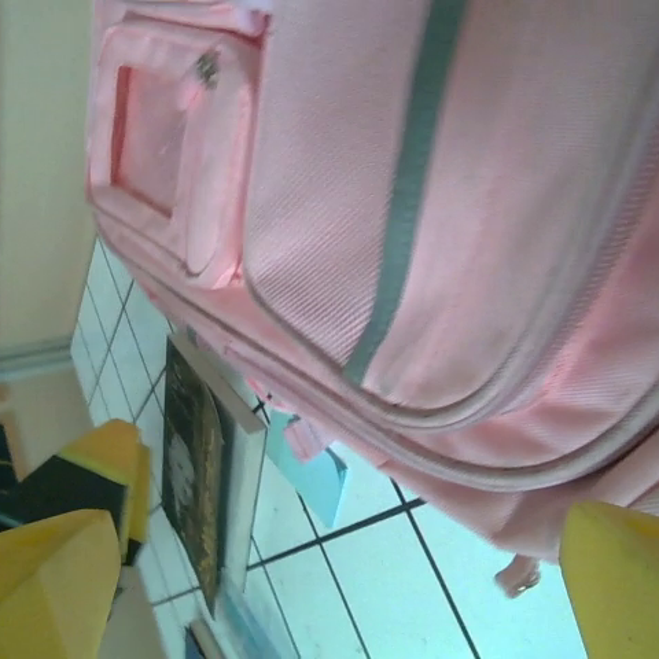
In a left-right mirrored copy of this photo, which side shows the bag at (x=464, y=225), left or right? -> left
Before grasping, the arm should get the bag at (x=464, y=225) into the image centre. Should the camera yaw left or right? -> right
